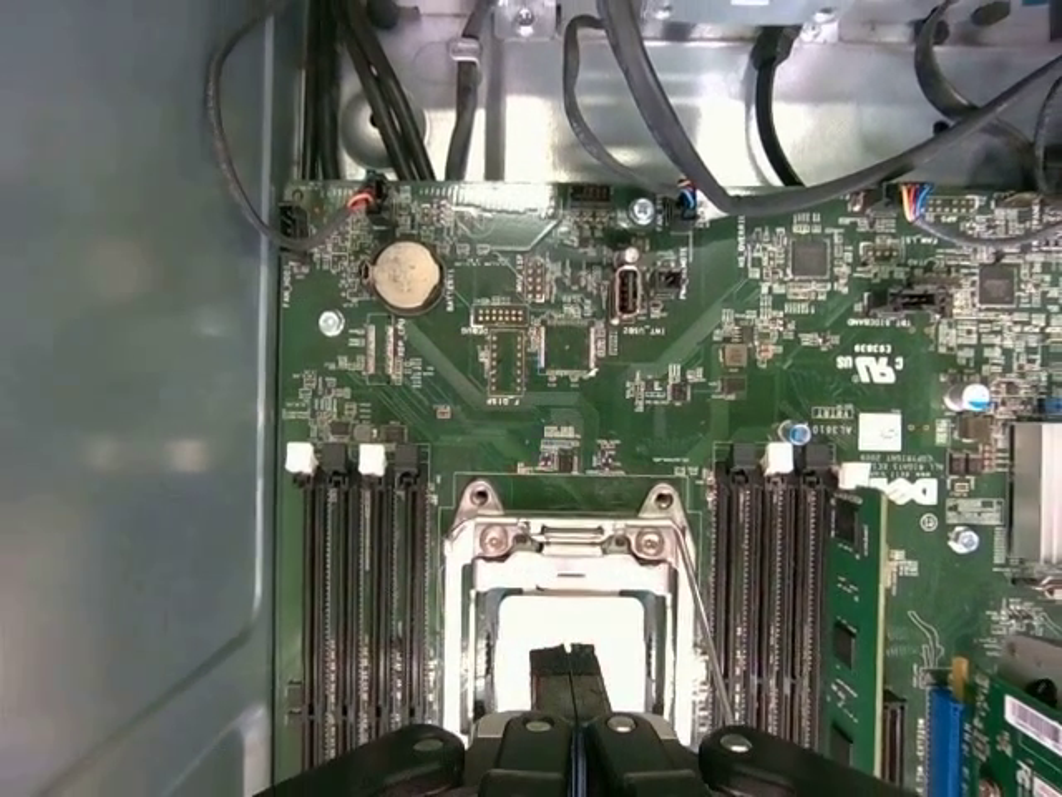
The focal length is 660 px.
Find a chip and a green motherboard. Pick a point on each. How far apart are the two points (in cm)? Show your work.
Chip: at (998, 281), depth ≈ 20.0 cm
Green motherboard: at (576, 347), depth ≈ 20.1 cm
Difference in the image plane ≈ 13.1 cm
Depth difference = 20.1 - 20.0 = 0.1 cm
Straight-line distance = √(difference in the image plane² + depth difference²) = √(13.1² + 0.1²) = 13.1 cm
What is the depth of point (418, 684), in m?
0.20
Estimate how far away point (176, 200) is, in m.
0.15
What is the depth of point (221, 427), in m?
0.17
